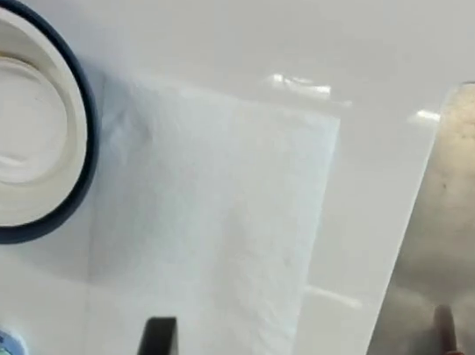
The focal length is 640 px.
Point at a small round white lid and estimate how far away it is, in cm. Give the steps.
Pixel: (3, 106)
Edges: (6, 57), (6, 183)
Span in pixels = 183 - 57 = 126 px
Physical span ≈ 9.7 cm
Depth = focal length * physical span / span in pixels = 640 * 9.7 / 126 = 49.3 cm
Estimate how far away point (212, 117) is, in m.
0.484
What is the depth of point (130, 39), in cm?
47.8
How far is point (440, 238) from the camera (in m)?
0.674
